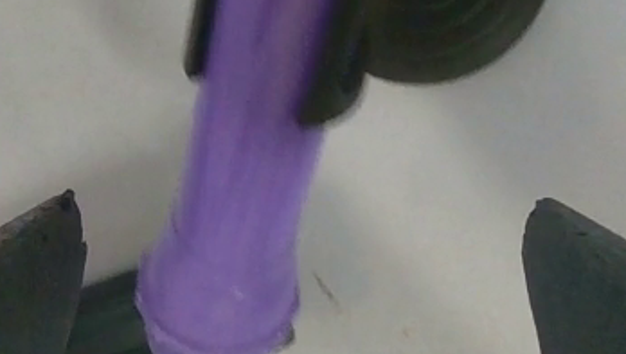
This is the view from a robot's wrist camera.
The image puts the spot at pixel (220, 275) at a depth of 22 centimetres.
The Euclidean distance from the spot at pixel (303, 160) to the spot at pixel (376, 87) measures 16 centimetres.
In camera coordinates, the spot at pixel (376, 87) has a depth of 35 centimetres.
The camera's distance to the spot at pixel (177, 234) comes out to 22 centimetres.
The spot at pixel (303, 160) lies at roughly 19 centimetres from the camera.
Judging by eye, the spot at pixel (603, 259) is 11 centimetres from the camera.
